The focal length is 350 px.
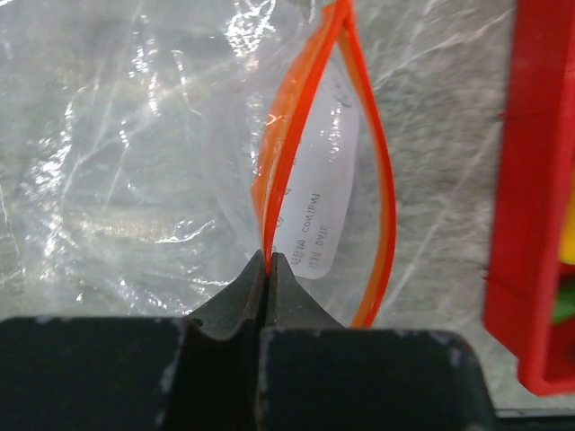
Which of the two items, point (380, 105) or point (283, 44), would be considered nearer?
point (283, 44)

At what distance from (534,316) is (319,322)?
0.842 feet

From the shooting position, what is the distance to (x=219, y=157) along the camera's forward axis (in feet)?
0.90

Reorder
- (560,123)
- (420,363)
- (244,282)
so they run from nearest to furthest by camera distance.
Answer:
(420,363) < (244,282) < (560,123)

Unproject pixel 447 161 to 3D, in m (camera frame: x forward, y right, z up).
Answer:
(0.301, 0.139, 0.049)

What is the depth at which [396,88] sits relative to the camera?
0.923 ft

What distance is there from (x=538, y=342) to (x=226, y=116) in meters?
0.29

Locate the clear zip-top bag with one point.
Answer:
(135, 180)

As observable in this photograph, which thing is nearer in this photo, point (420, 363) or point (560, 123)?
point (420, 363)

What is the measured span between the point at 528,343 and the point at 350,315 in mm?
138

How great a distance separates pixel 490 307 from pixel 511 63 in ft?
0.70

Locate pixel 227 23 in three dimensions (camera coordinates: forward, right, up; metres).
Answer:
(0.253, -0.042, 0.141)

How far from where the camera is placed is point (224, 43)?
0.26m

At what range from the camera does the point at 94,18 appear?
0.790 ft

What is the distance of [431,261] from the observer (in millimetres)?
321

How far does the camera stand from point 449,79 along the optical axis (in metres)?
0.29

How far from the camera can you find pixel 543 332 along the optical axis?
10.21 inches

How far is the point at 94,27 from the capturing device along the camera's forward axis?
24.2 cm
